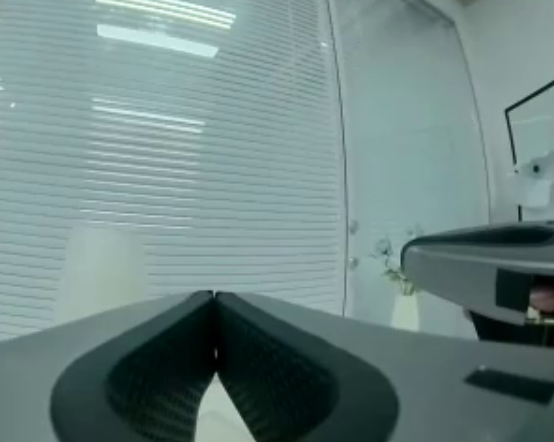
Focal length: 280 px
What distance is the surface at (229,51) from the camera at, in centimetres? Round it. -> about 68 centimetres
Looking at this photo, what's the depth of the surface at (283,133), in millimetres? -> about 773 millimetres
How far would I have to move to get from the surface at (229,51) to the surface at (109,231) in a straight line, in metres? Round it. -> about 0.60 metres
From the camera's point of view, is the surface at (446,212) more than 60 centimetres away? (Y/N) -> Y
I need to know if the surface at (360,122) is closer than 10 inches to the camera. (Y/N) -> N
